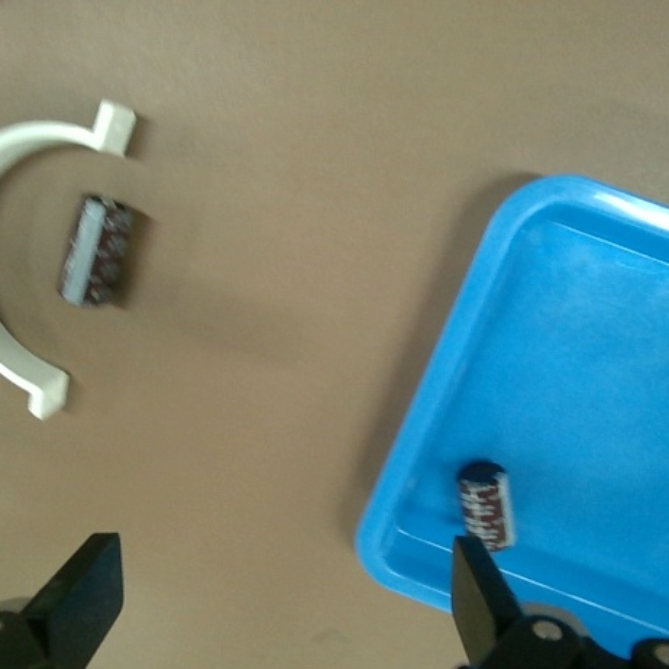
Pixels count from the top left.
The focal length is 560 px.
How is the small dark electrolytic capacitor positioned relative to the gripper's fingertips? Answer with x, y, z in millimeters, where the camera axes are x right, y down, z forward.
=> (105, 25, 160)
